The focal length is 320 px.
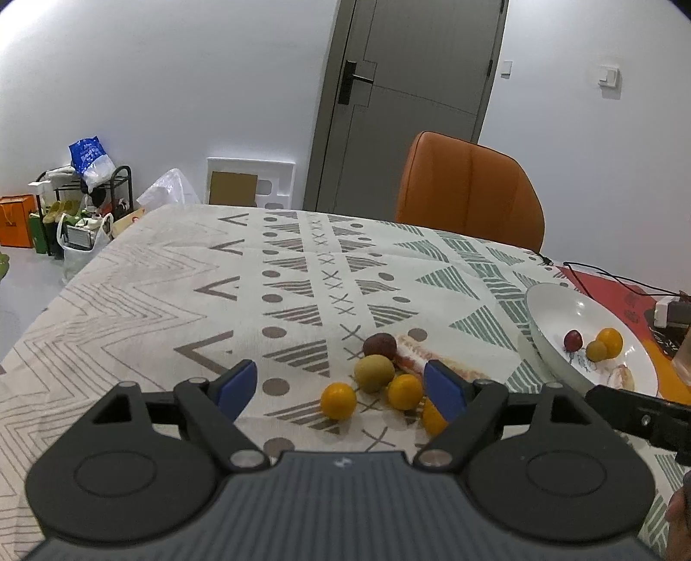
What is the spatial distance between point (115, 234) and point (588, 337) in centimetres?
175.0

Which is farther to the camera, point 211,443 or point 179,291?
point 179,291

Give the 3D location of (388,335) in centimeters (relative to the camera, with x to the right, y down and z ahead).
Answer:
(3.5, 3.5, 24.6)

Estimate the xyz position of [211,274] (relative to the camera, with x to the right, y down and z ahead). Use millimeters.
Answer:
(-129, -15, 304)

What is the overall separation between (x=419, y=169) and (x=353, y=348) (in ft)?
1.780

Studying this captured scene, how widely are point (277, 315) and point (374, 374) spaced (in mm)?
100

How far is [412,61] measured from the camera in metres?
1.305

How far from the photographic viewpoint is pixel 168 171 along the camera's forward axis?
134.2cm

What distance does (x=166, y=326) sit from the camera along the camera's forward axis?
232 millimetres

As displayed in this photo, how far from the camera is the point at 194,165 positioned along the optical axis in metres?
1.463

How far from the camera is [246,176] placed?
1.499m

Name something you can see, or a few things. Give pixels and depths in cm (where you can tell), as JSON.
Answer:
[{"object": "white plate", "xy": [549, 311], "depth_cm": 33.2}, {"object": "dark purple fruit", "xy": [379, 345], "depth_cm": 23.9}, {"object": "peeled pomelo segment", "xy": [417, 358]}, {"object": "green-brown round fruit", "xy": [374, 373], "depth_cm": 21.8}, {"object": "small orange fruit", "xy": [338, 400], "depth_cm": 19.2}, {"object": "patterned tablecloth", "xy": [182, 285], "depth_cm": 28.0}]

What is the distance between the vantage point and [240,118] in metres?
1.377

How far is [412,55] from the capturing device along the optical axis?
128.7 cm

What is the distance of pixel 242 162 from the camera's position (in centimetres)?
147.6

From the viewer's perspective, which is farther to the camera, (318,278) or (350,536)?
(318,278)

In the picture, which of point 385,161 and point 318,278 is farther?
point 385,161

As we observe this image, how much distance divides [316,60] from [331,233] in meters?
1.325
